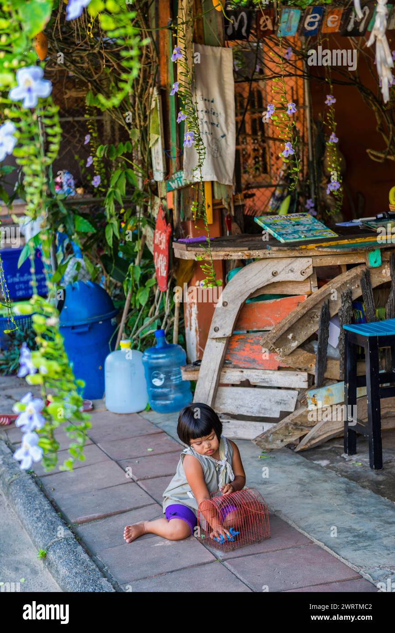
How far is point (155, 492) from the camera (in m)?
4.01
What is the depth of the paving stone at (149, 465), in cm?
430.9
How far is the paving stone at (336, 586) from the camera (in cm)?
275.8
